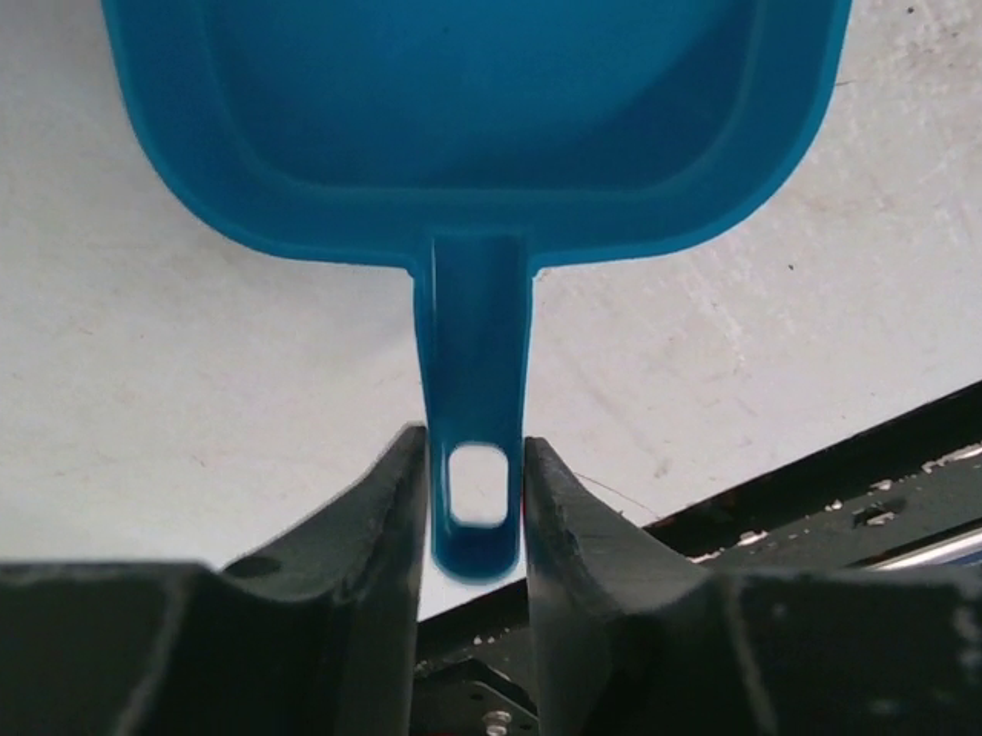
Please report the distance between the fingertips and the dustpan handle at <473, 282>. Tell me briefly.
4.3 cm, roughly.

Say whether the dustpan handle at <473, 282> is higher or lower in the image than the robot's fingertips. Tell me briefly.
The dustpan handle at <473, 282> is higher in the image.

